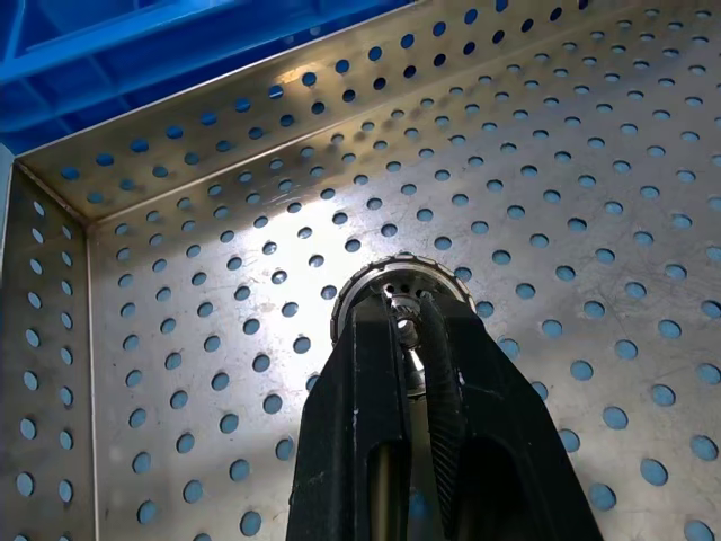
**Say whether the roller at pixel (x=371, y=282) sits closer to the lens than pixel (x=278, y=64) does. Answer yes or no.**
yes

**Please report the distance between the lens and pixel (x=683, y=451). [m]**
roughly 0.112 m

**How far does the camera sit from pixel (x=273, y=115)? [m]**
roughly 0.188 m

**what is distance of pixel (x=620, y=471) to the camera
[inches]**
roughly 4.4 in

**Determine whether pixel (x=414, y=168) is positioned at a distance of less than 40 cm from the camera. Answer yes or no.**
yes

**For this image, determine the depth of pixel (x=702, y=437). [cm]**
roughly 11.3 cm

